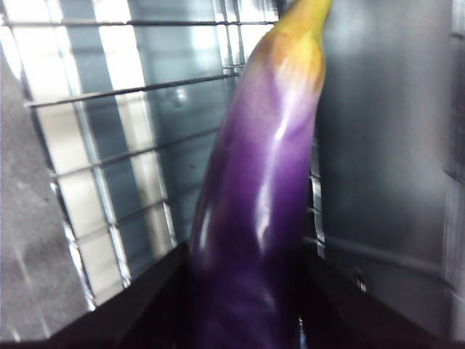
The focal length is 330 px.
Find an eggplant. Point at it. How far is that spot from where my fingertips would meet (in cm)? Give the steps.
Where the fingertips would meet: pixel (240, 252), depth ≈ 12.3 cm
Eggplant: pixel (244, 245), depth ≈ 8.5 cm
Forward = object depth − fingertip depth = 8.5 − 12.3 = -3.8 cm
Right of the fingertips ≈ 0.1 cm
Down from the fingertips ≈ -1.1 cm
Distance = √(forward² + right² + down²) = √((-3.8)² + 0.1² + (-1.1)²) = 4.0 cm
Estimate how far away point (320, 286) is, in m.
0.087
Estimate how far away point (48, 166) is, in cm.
17.2
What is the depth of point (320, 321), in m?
0.087
